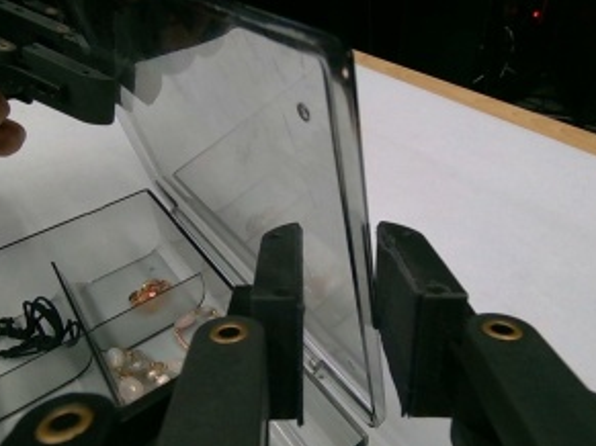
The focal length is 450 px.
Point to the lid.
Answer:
(248, 127)

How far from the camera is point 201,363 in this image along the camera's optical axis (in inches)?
2.42

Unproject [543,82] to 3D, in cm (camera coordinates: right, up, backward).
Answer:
(101.9, 58.2, -183.3)

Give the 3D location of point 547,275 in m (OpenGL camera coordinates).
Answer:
(0.141, -0.029, -0.248)

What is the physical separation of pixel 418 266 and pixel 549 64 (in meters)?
1.917

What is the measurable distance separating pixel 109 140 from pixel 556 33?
5.719 ft

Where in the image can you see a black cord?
(27, 326)

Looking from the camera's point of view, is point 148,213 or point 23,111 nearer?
point 148,213

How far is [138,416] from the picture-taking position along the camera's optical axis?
0.198ft

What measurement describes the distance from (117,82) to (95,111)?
0.016 m

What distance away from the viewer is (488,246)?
0.268 metres

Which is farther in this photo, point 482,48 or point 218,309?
point 482,48

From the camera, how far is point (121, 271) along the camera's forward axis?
265mm

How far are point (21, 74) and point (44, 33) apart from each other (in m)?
0.034

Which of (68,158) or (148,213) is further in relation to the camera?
(68,158)

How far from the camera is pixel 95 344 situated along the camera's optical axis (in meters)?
0.201

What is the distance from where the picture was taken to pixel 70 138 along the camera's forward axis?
0.398 meters

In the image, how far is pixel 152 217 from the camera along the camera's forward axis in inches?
10.25

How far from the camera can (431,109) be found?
408 mm
